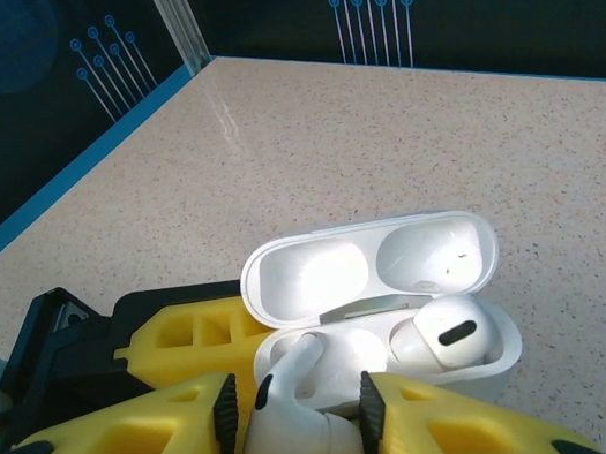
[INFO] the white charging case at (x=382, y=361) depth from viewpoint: 10.3 centimeters.
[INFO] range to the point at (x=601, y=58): 52.2 centimeters.
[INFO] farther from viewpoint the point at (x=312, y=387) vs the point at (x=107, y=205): The point at (x=107, y=205).
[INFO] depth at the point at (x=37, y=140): 67.8 centimeters.
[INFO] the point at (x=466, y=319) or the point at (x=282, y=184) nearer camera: The point at (x=466, y=319).
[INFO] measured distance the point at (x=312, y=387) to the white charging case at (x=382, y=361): 1.7 centimeters.
